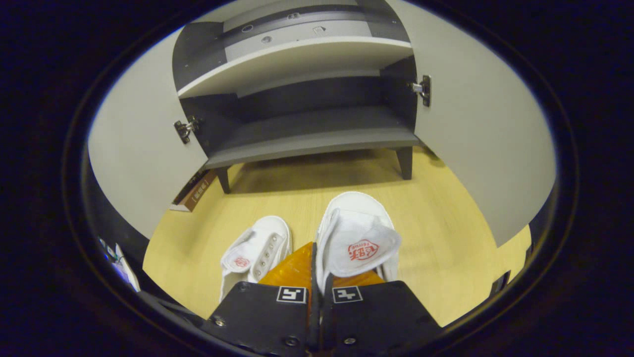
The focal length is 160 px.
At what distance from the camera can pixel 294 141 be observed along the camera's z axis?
295mm

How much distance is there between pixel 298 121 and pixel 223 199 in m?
0.32

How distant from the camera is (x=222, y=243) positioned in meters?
0.27

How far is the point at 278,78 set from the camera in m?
0.36

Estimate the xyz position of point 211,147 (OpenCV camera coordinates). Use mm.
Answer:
(-272, -102, 324)

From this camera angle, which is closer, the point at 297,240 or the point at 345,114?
the point at 297,240

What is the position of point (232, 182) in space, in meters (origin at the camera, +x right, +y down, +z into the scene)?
(-0.263, 0.001, 0.429)

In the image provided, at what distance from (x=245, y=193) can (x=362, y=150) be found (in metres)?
0.36

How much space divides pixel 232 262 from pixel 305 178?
0.28 meters

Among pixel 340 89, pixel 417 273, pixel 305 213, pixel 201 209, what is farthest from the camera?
pixel 340 89

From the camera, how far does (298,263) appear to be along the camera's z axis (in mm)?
105

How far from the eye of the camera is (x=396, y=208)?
0.28 metres

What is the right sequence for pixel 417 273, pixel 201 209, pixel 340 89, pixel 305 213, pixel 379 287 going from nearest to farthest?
1. pixel 379 287
2. pixel 417 273
3. pixel 305 213
4. pixel 201 209
5. pixel 340 89

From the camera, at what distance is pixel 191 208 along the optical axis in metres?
0.35

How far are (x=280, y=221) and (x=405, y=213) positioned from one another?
0.23m

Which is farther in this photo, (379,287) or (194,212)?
(194,212)

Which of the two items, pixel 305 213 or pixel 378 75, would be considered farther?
pixel 378 75

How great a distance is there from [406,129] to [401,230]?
0.758 feet

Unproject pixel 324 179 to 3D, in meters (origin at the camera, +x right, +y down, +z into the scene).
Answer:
(0.015, -0.008, 0.379)

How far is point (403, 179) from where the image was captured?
0.34 meters

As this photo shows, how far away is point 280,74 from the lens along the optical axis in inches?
12.63

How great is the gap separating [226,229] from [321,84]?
0.53 meters

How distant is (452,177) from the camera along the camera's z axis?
1.005 ft
